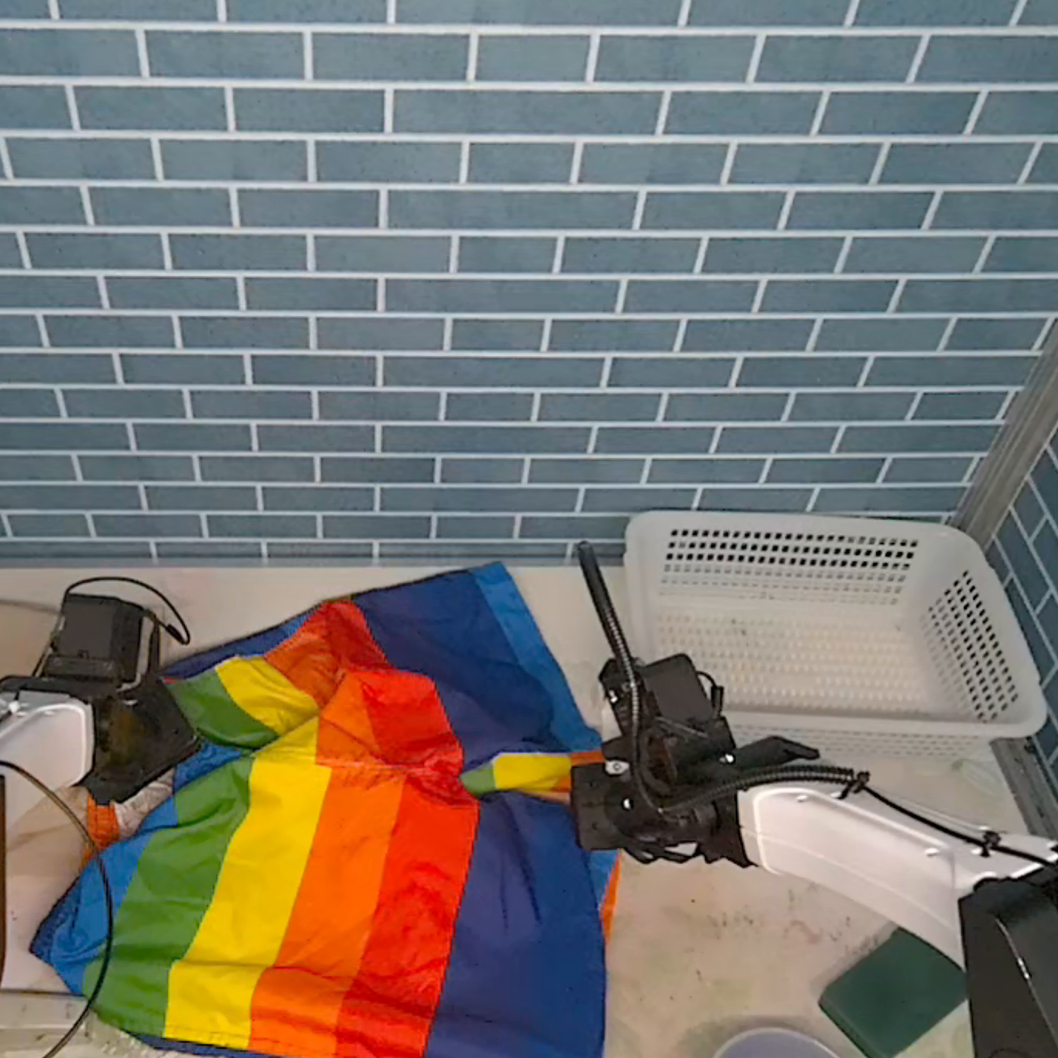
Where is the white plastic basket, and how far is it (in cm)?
(859, 633), 119.4 cm
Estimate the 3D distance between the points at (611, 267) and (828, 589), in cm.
41.6
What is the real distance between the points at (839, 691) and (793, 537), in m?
0.16
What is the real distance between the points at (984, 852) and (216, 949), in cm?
58.1
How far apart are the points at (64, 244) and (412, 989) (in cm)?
70.0
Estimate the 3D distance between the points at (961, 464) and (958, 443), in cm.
4.0
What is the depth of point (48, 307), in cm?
103.6
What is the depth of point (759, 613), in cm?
119.5
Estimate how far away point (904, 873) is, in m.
0.57
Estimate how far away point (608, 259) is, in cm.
100.3
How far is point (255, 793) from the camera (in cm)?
97.2
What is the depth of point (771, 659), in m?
1.17
